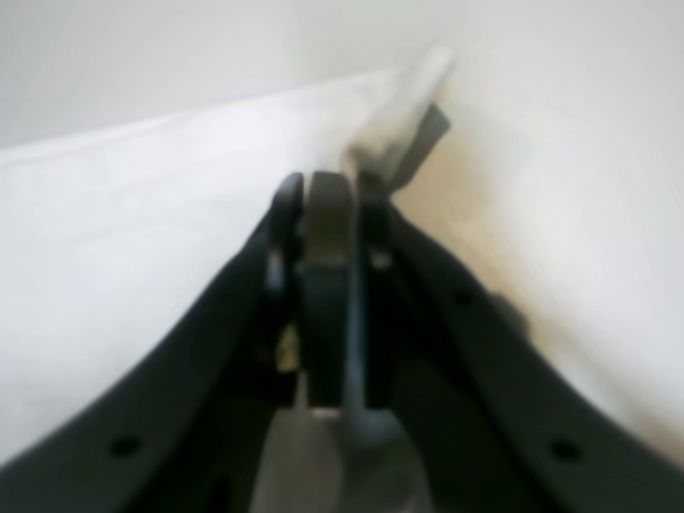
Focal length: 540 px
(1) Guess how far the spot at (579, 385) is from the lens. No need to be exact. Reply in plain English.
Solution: Somewhere near 5 inches.
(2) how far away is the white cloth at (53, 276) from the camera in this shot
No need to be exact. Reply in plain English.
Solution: Around 6 inches.
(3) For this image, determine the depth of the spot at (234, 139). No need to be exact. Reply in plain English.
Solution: The depth is 6 inches.
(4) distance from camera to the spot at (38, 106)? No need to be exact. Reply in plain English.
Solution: 6 inches or so.
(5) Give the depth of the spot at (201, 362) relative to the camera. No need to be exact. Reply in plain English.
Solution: The camera is 3 inches from the spot at (201, 362).
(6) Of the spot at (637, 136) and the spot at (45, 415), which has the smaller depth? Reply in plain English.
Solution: The spot at (637, 136) is closer to the camera.
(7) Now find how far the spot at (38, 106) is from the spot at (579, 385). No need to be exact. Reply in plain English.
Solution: That's roughly 6 inches.
